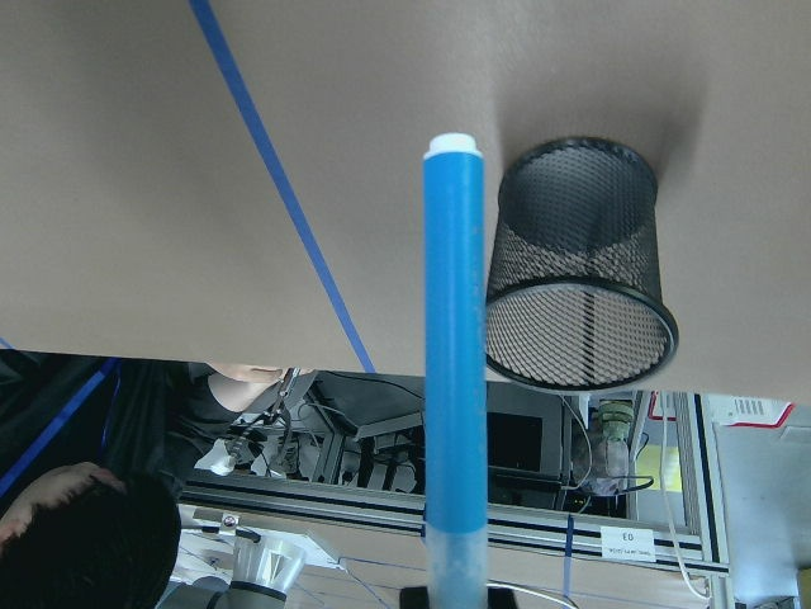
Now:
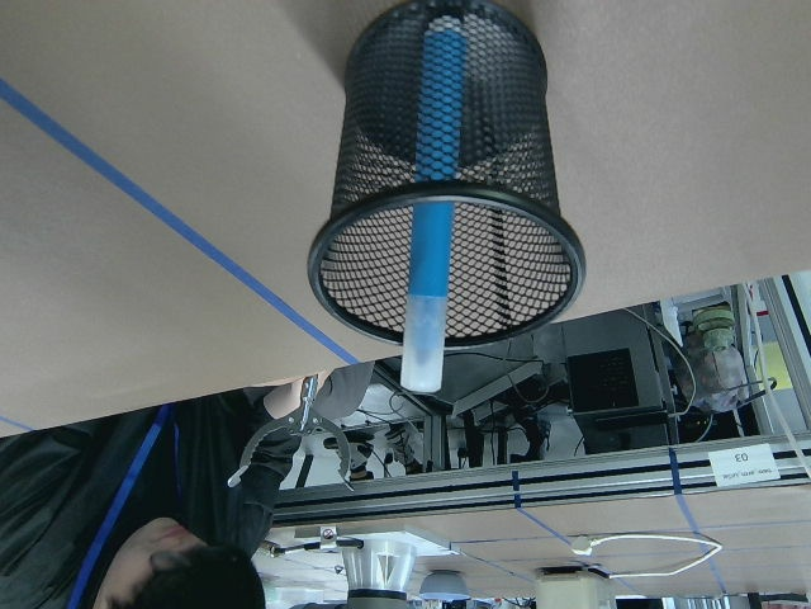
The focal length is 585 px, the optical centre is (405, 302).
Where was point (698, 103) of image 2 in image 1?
[743, 259]
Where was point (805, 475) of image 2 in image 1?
[677, 564]
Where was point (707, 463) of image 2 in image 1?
[598, 535]
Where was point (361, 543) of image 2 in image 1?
[258, 538]
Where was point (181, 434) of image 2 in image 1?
[121, 389]
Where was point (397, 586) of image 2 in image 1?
[280, 587]
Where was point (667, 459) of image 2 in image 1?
[564, 524]
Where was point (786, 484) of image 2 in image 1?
[659, 568]
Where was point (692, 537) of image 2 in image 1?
[559, 598]
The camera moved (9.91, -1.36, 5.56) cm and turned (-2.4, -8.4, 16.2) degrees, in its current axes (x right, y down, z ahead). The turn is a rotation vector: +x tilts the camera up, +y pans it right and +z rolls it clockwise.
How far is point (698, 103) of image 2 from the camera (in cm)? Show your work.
Match in image 1: (743, 259)
Lens distortion: small
Corrected for the turn = (743, 259) rotated by (2.4, 8.4, -16.2) degrees = (838, 113)
Disparity in x = 838 - 698 = 140 px
Pixels from centre = 838 - 405 = 433 px
Depth = (focal length * move right - pixels from centre * move ahead) / disparity = (585 * 9.91 - 433 * 5.56) / 140 = (5797.35 - 2407.48) / 140 = 3389.87 / 140 = 24.2 cm
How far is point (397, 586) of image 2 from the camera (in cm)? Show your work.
Match in image 1: (280, 587)
Lens distortion: small
Corrected for the turn = (280, 587) rotated by (2.4, 8.4, -16.2) degrees = (446, 566)
Disparity in x = 446 - 397 = 49 px
Pixels from centre = 446 - 405 = 41 px
Depth = (focal length * move right - pixels from centre * move ahead) / disparity = (585 * 9.91 - 41 * 5.56) / 49 = (5797.35 - 227.96) / 49 = 5569.39 / 49 = 113.7 cm
